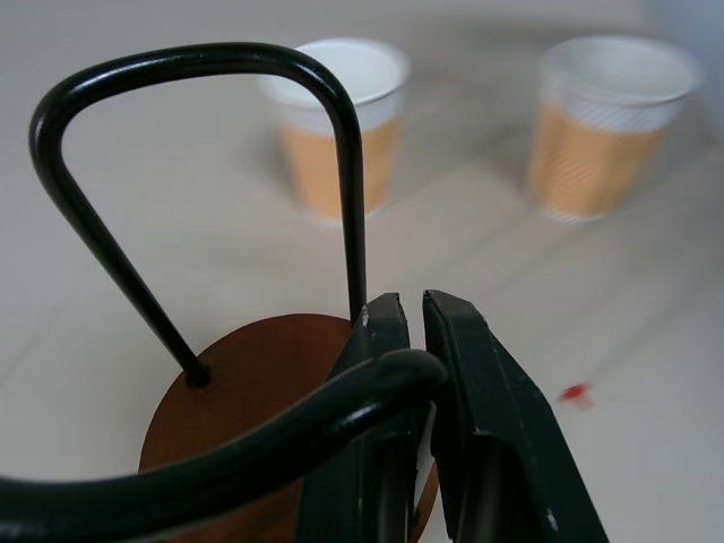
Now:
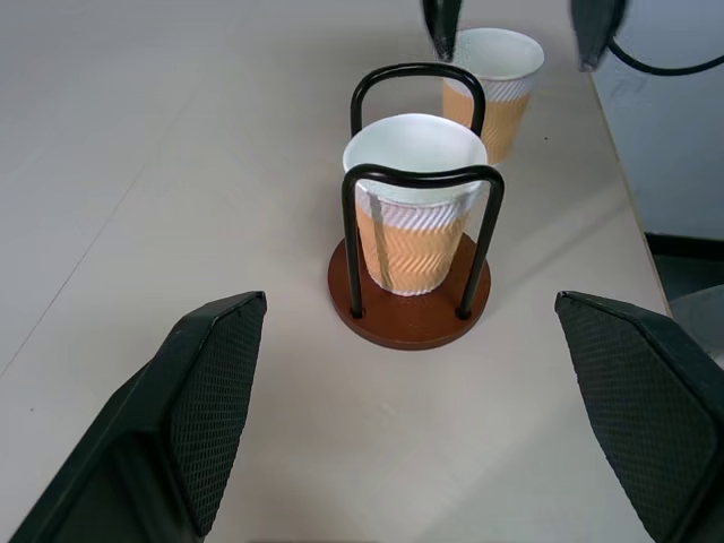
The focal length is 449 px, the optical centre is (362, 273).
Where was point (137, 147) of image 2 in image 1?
[151, 168]
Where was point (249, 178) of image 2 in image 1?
[287, 213]
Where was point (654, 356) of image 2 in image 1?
on the gripper
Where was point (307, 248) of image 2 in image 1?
hidden
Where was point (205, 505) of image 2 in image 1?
on the gripper
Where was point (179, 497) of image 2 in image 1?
on the gripper
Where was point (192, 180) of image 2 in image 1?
[215, 213]
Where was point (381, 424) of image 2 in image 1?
out of view
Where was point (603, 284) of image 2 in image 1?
out of view
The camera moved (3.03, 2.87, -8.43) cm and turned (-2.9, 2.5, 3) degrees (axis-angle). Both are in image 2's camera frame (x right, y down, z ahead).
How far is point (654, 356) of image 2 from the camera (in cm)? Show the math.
In image 1: it moves with the camera, so can't triangulate
Estimated depth: about 7.0 cm
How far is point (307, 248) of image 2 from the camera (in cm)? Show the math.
In image 1: hidden, so can't triangulate
Estimated depth: about 31.6 cm
